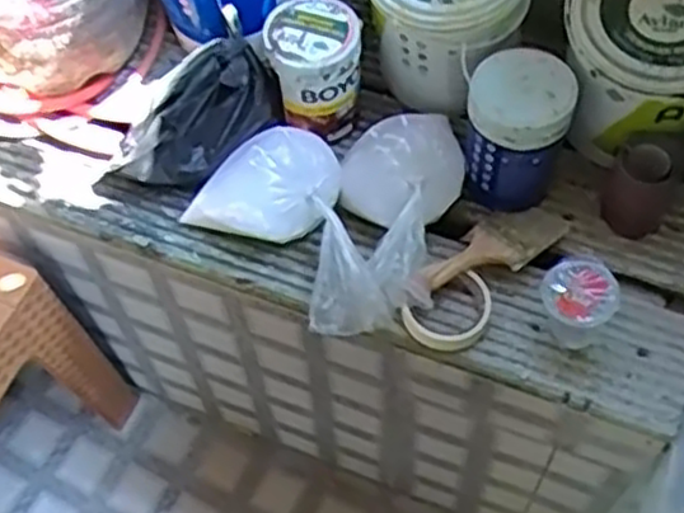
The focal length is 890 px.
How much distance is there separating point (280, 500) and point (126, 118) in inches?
25.98

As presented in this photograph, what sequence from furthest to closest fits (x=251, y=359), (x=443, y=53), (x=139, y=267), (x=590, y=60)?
(x=251, y=359) → (x=139, y=267) → (x=443, y=53) → (x=590, y=60)

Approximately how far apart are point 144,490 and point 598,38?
1.017 m

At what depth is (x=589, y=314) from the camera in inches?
34.95

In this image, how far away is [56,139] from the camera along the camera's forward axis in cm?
110.7

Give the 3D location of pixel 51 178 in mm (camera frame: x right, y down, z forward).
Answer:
(-362, -98, 1099)

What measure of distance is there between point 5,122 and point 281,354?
454mm

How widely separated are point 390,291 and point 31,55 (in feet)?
1.633

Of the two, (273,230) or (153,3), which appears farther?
(153,3)

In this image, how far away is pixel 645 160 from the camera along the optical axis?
36.50 inches

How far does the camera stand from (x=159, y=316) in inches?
47.12

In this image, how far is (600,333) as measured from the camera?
3.133ft

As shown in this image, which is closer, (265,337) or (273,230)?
(273,230)

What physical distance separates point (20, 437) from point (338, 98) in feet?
2.787

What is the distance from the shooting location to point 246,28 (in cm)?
105.8

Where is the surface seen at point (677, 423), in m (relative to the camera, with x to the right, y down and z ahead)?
(0.336, 0.167, 0.903)

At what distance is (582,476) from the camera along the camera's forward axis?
109.0 centimetres

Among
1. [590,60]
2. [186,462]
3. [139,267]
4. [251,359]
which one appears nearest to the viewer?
[590,60]

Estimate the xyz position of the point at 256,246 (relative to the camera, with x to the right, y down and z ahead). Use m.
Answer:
(-0.100, -0.011, 1.031)

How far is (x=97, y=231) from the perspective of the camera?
1068mm

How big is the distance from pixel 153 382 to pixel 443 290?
64.7cm

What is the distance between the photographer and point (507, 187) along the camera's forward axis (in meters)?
0.997

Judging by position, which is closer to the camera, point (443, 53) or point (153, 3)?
point (443, 53)
